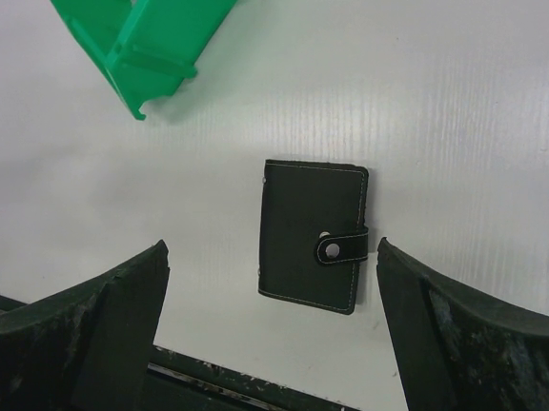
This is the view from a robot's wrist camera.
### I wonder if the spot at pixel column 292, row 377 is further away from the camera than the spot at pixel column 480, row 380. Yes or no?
Yes.

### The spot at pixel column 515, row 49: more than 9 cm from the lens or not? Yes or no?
Yes.

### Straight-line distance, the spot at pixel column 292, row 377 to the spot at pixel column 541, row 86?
Approximately 27 cm.

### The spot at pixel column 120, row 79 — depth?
It's about 27 cm away.

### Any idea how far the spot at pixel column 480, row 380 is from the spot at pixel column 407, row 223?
19 cm or so.

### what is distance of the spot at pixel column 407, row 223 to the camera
The spot at pixel column 407, row 223 sits about 25 cm away.

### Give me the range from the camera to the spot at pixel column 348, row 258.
About 25 cm from the camera.

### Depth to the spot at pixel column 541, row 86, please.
It's 21 cm away.

